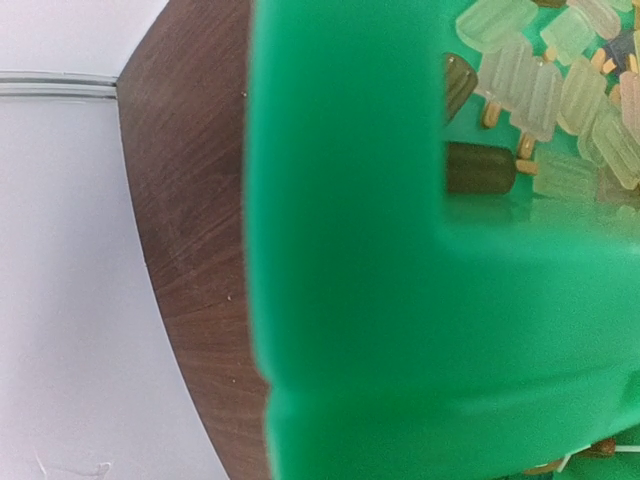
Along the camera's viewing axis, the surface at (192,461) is 35.3 centimeters out.
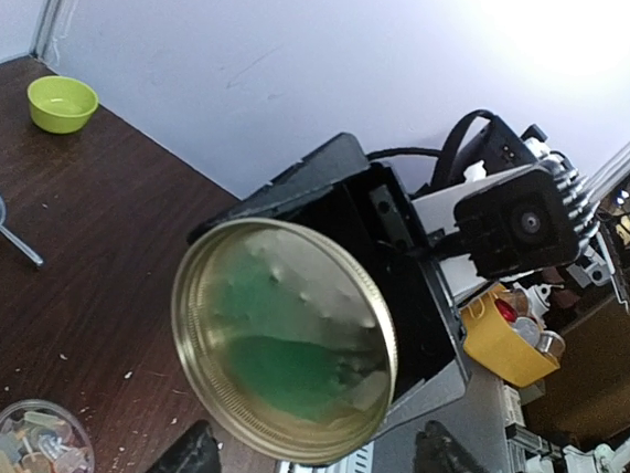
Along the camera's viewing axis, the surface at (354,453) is 41.3 centimeters out.
